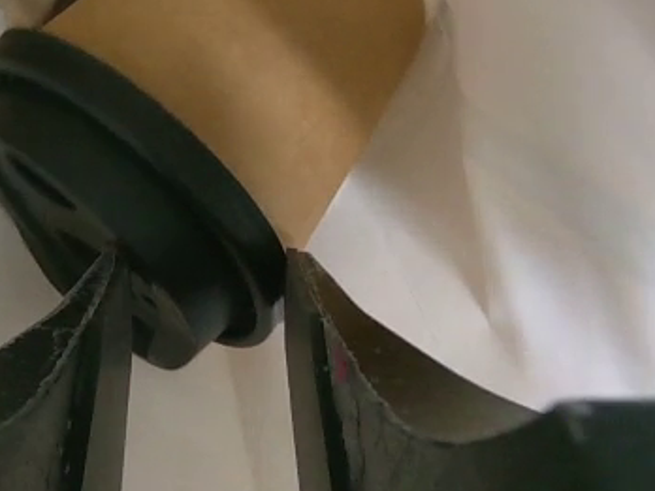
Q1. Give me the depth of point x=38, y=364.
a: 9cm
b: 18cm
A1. a: 9cm

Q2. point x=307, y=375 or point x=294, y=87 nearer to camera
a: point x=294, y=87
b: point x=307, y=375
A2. b: point x=307, y=375

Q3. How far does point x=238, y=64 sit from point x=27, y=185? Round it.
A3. 6cm.

